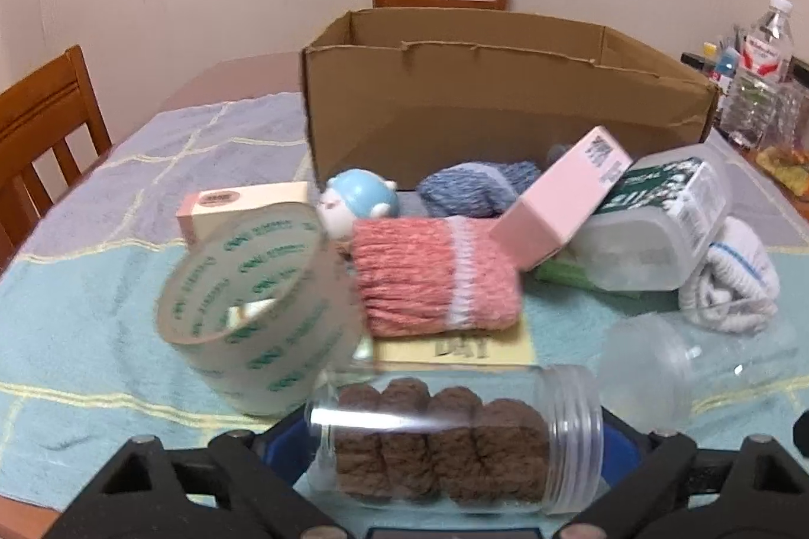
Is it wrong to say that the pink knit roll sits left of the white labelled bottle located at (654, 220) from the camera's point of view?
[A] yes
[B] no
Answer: [B]
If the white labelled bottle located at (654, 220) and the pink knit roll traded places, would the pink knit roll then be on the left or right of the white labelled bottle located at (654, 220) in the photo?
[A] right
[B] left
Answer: [A]
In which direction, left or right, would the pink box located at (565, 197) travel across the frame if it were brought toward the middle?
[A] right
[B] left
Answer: [B]
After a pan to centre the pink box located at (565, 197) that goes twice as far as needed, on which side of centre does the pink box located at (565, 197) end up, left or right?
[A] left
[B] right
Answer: [A]
